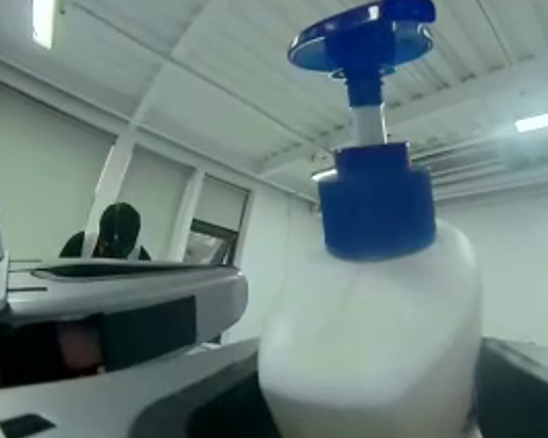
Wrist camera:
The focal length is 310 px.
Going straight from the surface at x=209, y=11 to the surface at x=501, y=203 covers 3.3 meters.
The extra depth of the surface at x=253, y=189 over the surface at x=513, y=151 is 1.9 meters.
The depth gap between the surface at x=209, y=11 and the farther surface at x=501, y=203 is 1.1 meters.
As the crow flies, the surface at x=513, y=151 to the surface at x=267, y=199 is 3.3 meters.
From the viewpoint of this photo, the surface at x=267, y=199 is 4.5 meters away.
